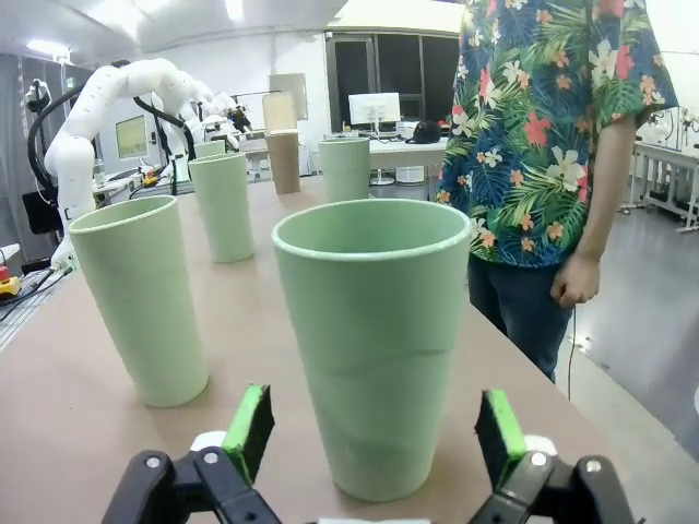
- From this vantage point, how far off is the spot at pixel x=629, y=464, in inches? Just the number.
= 40.8
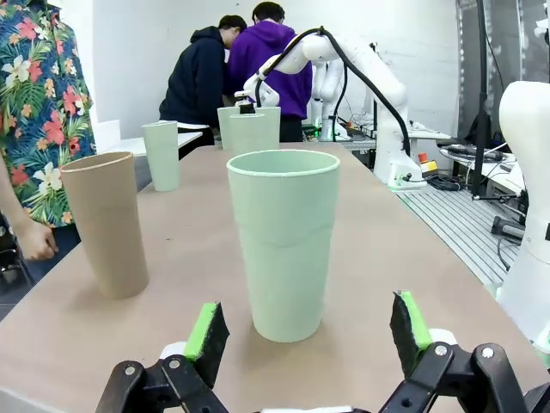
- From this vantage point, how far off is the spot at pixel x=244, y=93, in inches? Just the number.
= 50.3
